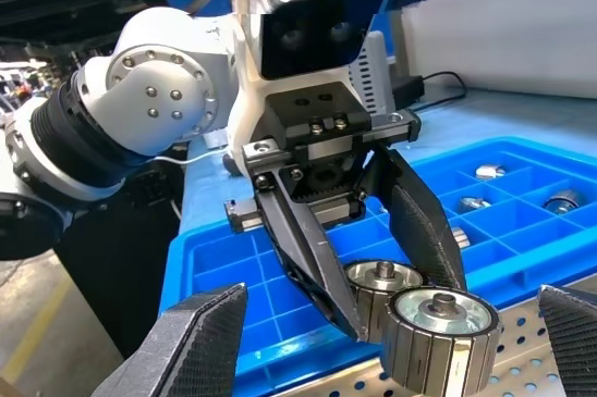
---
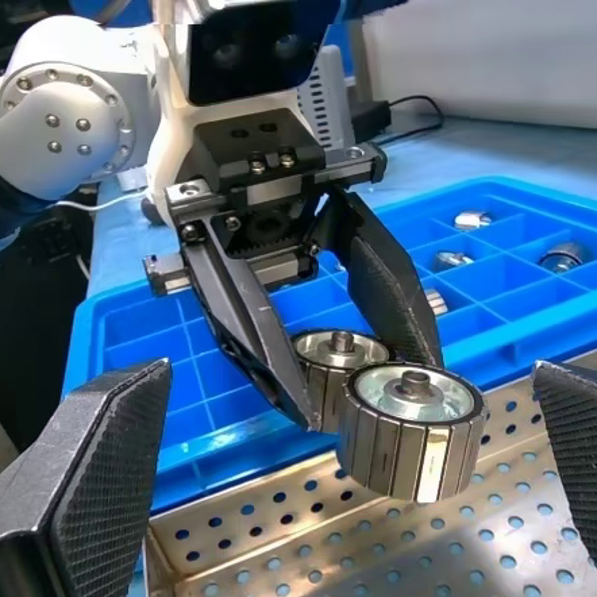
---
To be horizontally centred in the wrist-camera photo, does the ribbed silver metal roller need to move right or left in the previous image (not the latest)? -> left
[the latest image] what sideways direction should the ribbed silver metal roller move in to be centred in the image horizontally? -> left
